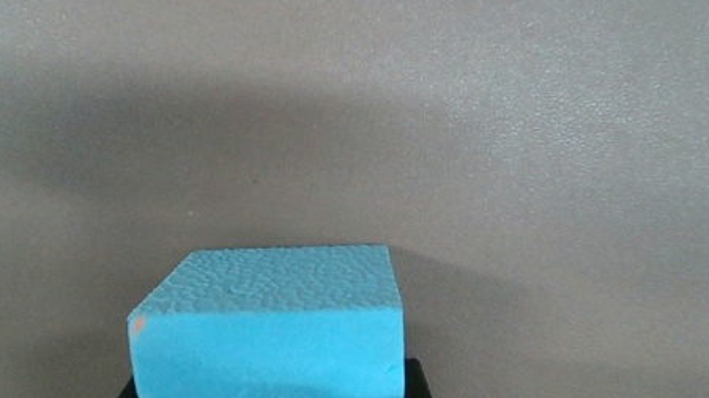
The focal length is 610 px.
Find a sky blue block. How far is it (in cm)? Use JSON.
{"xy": [270, 350], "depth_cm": 12.8}
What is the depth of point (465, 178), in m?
0.178
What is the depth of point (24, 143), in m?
0.185
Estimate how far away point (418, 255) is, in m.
0.181
